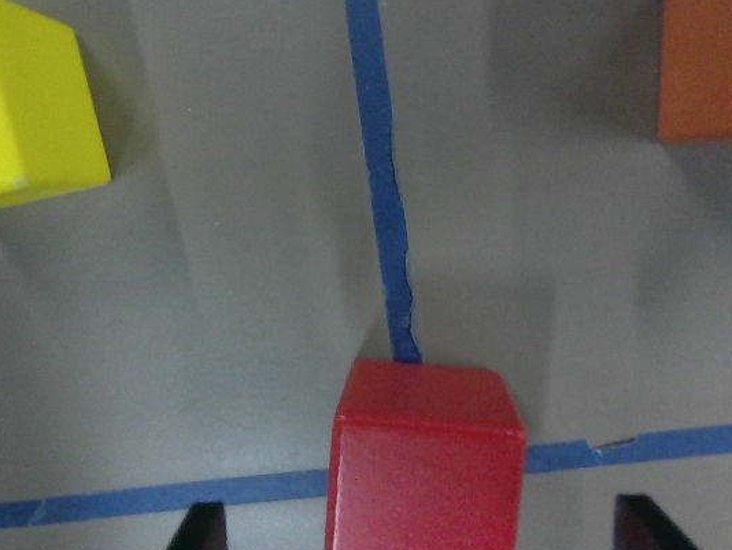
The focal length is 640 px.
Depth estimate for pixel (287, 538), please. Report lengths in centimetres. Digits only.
22.1
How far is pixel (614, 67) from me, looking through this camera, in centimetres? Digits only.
19.0
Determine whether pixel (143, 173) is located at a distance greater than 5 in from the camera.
yes
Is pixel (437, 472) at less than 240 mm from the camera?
yes
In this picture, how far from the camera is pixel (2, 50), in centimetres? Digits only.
15.9
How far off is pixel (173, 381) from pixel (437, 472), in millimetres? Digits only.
100
